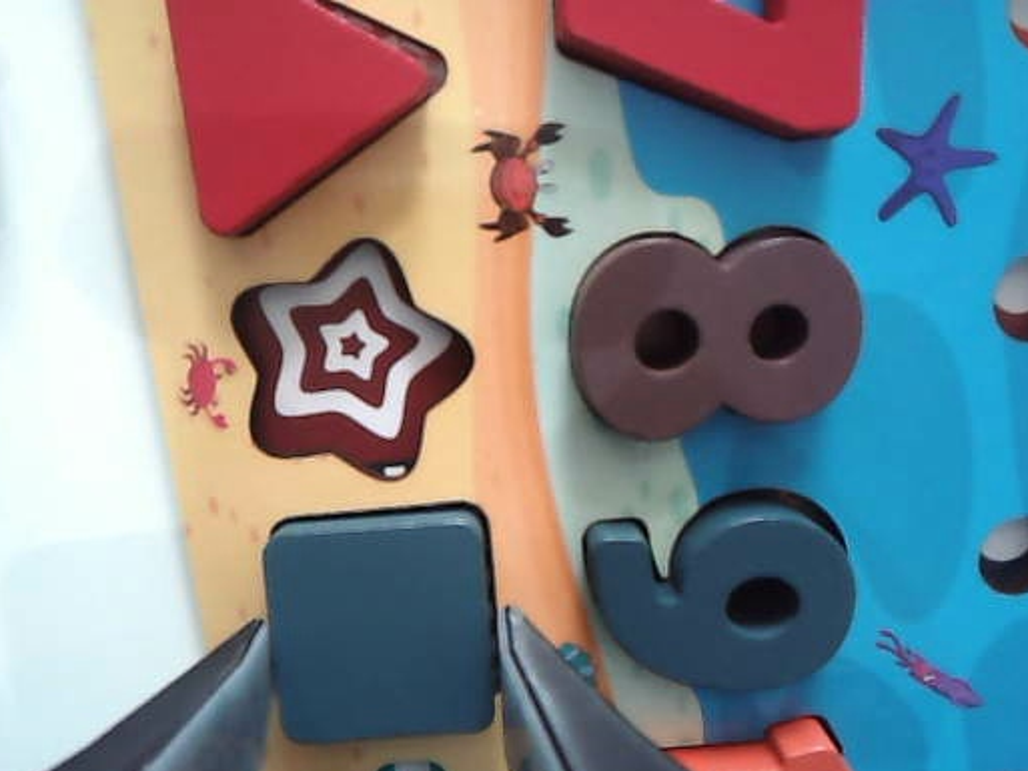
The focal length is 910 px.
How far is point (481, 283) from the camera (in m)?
0.129
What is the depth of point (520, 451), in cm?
13.6
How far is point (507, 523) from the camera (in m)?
0.139
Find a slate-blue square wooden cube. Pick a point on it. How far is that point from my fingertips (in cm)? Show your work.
Where the fingertips would meet: pixel (383, 639), depth ~ 13.7 cm
Slate-blue square wooden cube: pixel (379, 599), depth ~ 12.5 cm
Forward = object depth - fingertip depth = 12.5 - 13.7 = -1.2 cm
Right of the fingertips ~ 0.0 cm
Down from the fingertips ~ -0.8 cm
Distance = sqrt(forward**2 + right**2 + down**2) = sqrt((-1.2)**2 + 0.0**2 + (-0.8)**2) = 1.4 cm
